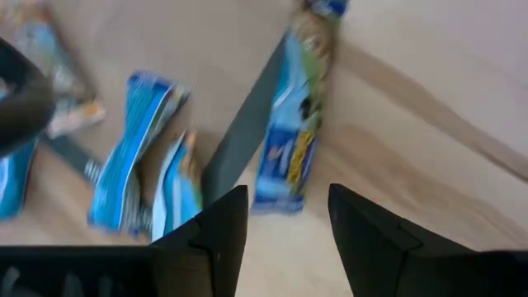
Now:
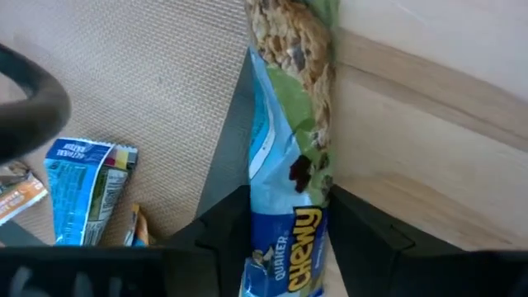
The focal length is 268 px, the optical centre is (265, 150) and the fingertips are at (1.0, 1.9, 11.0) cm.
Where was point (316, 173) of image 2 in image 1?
[313, 112]
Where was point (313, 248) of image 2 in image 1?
[304, 159]
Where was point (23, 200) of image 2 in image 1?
[87, 114]
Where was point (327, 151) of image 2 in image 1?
[322, 99]
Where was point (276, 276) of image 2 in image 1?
[280, 170]
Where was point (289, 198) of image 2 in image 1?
[295, 122]
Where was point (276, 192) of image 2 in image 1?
[289, 116]
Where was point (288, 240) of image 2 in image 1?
[290, 149]
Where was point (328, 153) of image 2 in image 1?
[322, 101]
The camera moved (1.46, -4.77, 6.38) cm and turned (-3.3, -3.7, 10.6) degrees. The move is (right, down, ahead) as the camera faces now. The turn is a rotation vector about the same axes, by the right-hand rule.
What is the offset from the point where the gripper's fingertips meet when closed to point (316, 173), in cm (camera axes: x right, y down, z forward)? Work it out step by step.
In image 1: (313, 112)
Lens distortion: small
With the camera's turn undone = (313, 112) rotated by (3.3, 3.7, -10.6) degrees = (322, 86)
Shift in y = 86 - 173 = -87 px
Pixels from centre = 86 - 150 = -64 px
Depth = (focal length * move down - pixels from centre * move ahead) / shift = (268 * (-4.77) - (-64) * 6.38) / (-87) = (-1278.36 - (-408.32)) / (-87) = -870.04 / (-87) = 10.0 cm
Right of the camera = (x - centre x) * depth / focal length = (316 - 265) * 10.0 / 268 = 1.9 cm
Down from the camera = (y - centre y) * depth / focal length = (173 - 150) * 10.0 / 268 = 0.9 cm
From the fingertips = (right, down, depth) - fingertips = (1.9, 0.9, 10.0) - (1.0, 1.9, 11.0) = (0.9, -1.0, -1.0) cm
Would the fingertips close on that exact spot? maybe
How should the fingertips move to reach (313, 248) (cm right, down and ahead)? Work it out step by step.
In image 1: (304, 159)
Lens distortion: small
With the camera's turn undone = (304, 159) rotated by (3.3, 3.7, -10.6) degrees = (321, 135)
Shift in y = 135 - 248 = -113 px
Pixels from centre = 135 - 150 = -15 px
Depth = (focal length * move down - pixels from centre * move ahead) / shift = (268 * (-4.77) - (-15) * 6.38) / (-113) = (-1278.36 - (-95.7)) / (-113) = -1182.66 / (-113) = 10.5 cm
Right of the camera = (x - centre x) * depth / focal length = (313 - 265) * 10.5 / 268 = 1.9 cm
Down from the camera = (y - centre y) * depth / focal length = (248 - 150) * 10.5 / 268 = 3.8 cm
From the fingertips = (right, down, depth) - fingertips = (1.9, 3.8, 10.5) - (1.0, 1.9, 11.0) = (0.9, 1.9, -0.5) cm
Would the fingertips close on that exact spot? maybe
